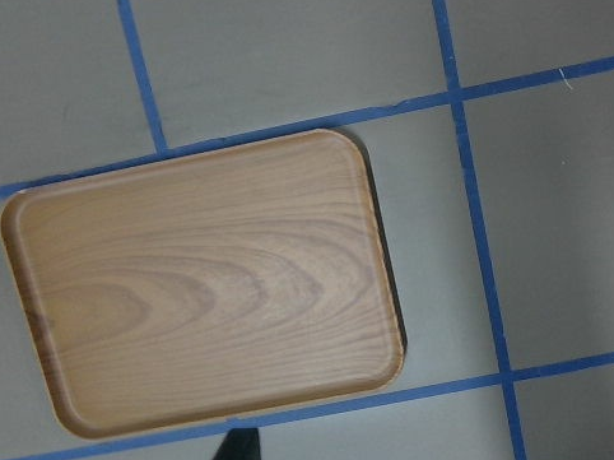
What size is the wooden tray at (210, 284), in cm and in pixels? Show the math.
Physical size ≈ 31.0 cm
Edges: (30, 323), (383, 251)
Apparent size = √((383 − 30)² + (323 − 251)²) = 360 px
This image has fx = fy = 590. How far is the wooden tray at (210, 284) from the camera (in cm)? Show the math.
Distance from the camera = focal length × physical size ÷ apparent size = 590 × 31.0 ÷ 360 = 50.8 cm
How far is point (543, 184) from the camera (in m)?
0.48
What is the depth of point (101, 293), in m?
0.50
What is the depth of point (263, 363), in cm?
50.8
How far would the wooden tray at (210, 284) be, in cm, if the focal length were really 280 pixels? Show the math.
Distance from the camera = focal length × physical size ÷ apparent size = 280 × 31.0 ÷ 360 = 24.1 cm
